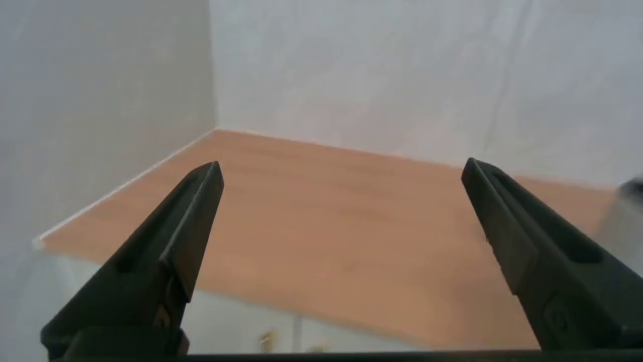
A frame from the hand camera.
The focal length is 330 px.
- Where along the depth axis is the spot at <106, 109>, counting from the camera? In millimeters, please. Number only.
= 628
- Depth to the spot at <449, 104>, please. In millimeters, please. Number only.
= 838
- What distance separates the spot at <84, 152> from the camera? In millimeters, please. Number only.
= 598
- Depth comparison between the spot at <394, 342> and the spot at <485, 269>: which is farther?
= spot at <485, 269>
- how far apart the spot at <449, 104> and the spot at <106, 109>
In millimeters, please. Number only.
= 786
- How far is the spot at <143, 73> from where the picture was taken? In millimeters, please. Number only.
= 699
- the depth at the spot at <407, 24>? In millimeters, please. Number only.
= 771
